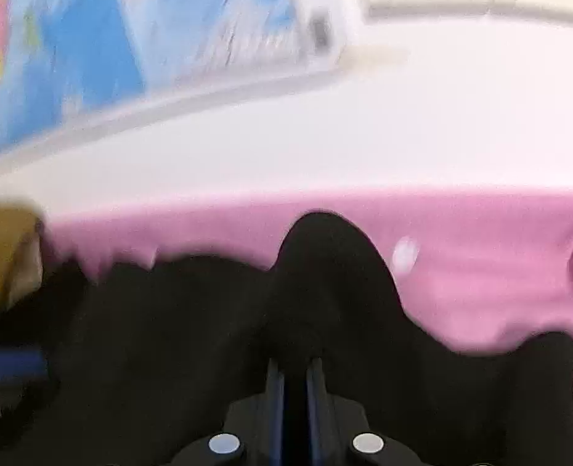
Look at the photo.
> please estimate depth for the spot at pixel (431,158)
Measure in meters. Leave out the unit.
0.284
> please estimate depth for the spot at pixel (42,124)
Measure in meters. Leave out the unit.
0.340
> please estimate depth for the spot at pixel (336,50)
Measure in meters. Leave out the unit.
0.254
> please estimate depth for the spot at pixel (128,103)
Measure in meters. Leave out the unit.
0.312
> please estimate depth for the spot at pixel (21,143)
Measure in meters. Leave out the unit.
0.360
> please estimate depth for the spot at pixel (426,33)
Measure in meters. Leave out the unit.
0.230
